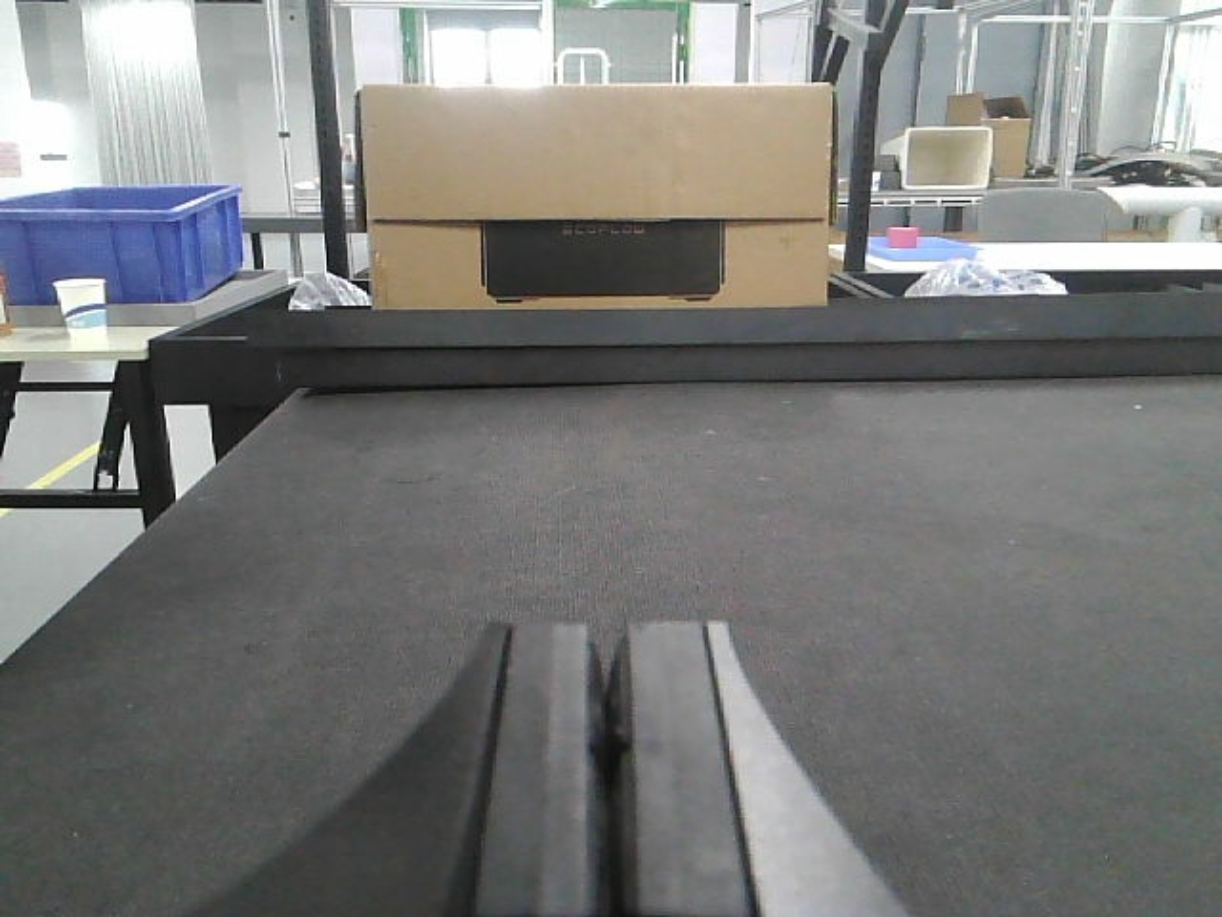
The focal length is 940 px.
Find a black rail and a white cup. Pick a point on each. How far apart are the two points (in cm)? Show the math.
Black rail: pixel (669, 344), depth ≈ 92.4 cm
White cup: pixel (81, 302), depth ≈ 118.5 cm
Gap in the image plane ≈ 71.6 cm
Depth gap = 118.5 − 92.4 = 26.1 cm
Distance = √(gap in the image plane² + depth gap²) = √(71.6² + 26.1²) = 76.2 cm
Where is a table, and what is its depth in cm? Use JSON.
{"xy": [860, 535], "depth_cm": 57.5}
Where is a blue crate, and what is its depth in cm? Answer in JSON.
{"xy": [125, 239], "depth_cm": 119.5}
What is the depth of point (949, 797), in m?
0.35
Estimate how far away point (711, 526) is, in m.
0.59
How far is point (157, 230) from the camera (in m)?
1.20
